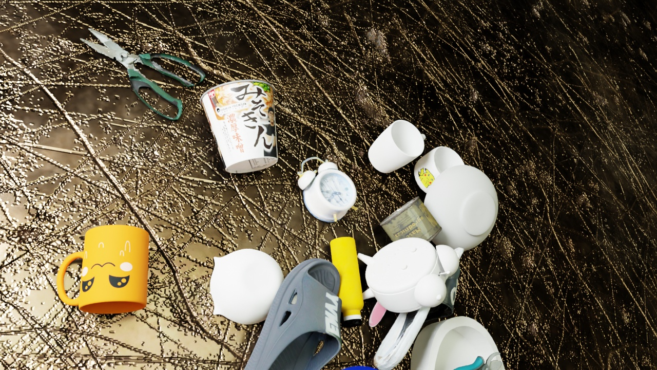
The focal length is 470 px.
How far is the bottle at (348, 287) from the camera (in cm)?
78.7
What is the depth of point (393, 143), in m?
0.91
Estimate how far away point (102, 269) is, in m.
0.56
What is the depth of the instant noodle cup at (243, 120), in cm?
77.5
